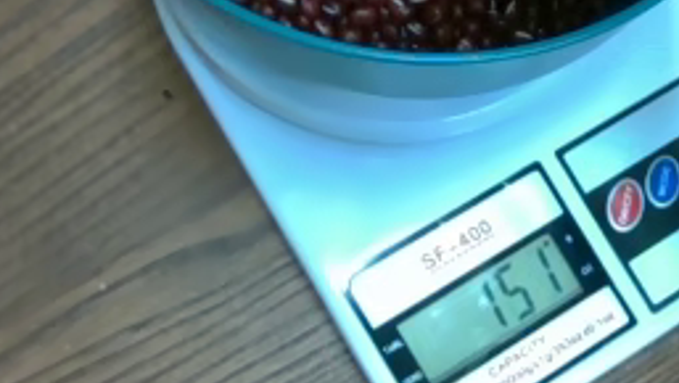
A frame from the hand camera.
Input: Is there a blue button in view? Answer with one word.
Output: Yes
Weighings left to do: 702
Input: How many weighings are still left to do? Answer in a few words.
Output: 702 weighings
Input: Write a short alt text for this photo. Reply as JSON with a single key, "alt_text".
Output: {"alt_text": "A bowl of dark red beans on a digital kitchen scale"}
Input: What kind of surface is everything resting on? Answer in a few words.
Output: A brown wood-grain surface
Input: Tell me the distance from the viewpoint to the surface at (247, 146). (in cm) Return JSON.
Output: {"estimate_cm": 25.5}
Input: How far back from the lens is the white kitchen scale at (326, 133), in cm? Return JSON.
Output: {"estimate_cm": 24.7}
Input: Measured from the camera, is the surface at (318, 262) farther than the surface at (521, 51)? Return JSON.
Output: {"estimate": true}
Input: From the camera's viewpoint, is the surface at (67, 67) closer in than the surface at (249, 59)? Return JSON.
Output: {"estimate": false}
